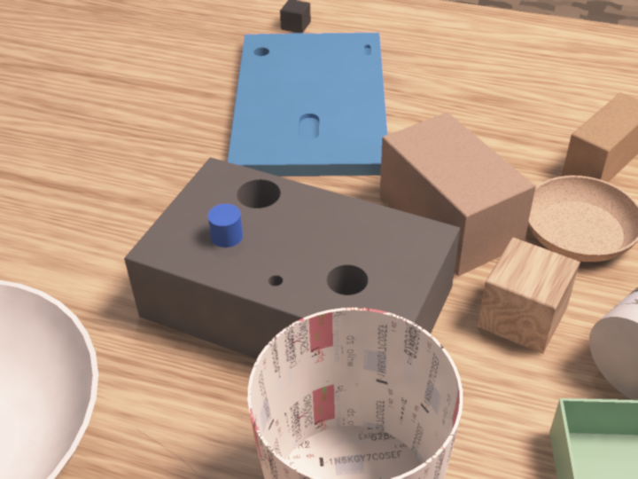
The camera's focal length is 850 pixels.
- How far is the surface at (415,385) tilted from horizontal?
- 86 deg
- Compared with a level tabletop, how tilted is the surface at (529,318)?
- 90 deg
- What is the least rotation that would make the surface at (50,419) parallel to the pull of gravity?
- 58 deg
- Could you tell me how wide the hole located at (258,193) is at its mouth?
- 1 in
